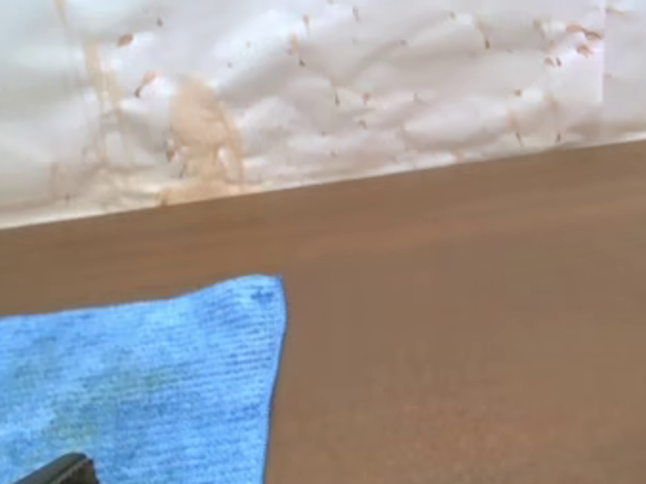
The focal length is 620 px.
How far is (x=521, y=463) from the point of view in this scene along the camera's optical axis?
0.293 meters

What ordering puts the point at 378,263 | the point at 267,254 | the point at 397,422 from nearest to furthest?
the point at 397,422 → the point at 378,263 → the point at 267,254

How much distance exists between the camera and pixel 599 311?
384 mm

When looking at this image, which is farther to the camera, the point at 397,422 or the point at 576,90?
the point at 576,90

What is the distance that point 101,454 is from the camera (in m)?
0.343

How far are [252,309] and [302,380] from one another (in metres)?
0.082

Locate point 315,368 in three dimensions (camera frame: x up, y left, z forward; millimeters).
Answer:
(-79, 4, 381)

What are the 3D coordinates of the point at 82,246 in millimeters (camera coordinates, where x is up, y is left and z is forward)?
(-5, 216, 578)

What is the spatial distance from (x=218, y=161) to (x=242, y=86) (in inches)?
3.05

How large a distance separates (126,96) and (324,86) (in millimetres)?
183

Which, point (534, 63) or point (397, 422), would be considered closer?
point (397, 422)

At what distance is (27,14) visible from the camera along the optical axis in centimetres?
55.9

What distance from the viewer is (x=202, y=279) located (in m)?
0.497

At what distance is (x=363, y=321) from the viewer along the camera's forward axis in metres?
0.415

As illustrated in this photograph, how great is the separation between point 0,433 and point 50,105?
33.1 cm

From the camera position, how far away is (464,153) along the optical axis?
61.8cm

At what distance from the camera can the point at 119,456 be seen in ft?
1.112

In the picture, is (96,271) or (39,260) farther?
(39,260)

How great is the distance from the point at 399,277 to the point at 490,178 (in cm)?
18.2

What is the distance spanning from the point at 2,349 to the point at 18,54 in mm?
276

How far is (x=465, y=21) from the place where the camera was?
56.3 cm

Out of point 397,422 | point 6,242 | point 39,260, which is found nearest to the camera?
point 397,422

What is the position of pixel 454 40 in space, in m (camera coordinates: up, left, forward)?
(0.186, -0.123, 0.570)
